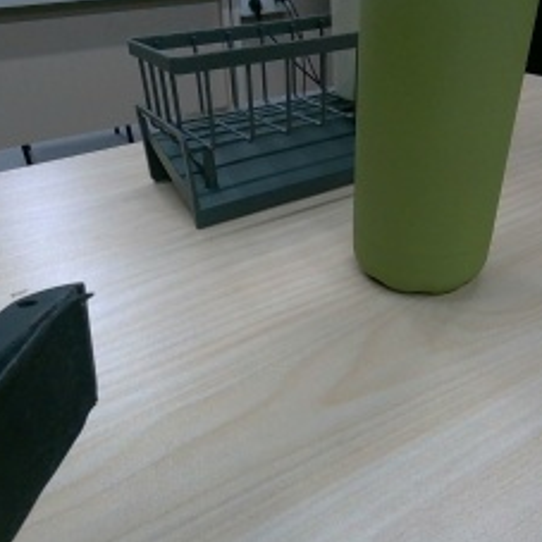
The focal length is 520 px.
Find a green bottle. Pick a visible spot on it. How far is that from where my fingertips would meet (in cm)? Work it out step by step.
Where the fingertips would meet: pixel (325, 299), depth ~ 11.4 cm
Green bottle: pixel (445, 27), depth ~ 19.0 cm
Ahead = object depth - fingertip depth = 19.0 - 11.4 = 7.6 cm
Right of the fingertips ~ 5.1 cm
Down from the fingertips ~ -9.5 cm
Total distance = sqrt(ahead**2 + right**2 + down**2) = sqrt(7.6**2 + 5.1**2 + (-9.5)**2) = 13.2 cm
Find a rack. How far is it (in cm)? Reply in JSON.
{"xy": [254, 151], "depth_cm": 37.3}
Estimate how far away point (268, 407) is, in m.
0.202
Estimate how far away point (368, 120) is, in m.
0.228
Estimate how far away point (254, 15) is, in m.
1.589
